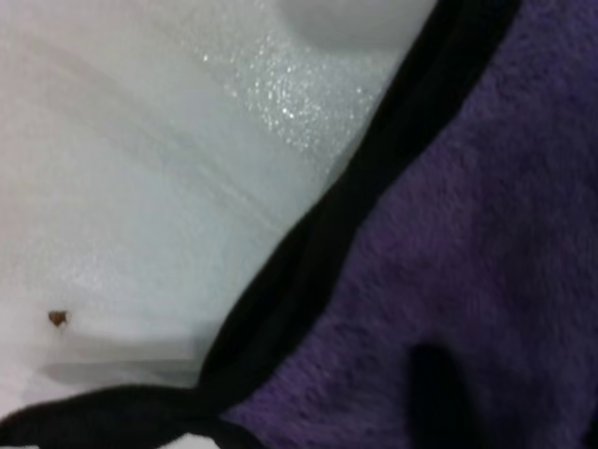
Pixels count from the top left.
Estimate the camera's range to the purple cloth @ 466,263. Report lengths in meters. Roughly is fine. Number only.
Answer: 0.13
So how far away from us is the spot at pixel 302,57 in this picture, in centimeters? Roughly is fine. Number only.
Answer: 11
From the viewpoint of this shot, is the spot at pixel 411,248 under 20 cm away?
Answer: Yes.
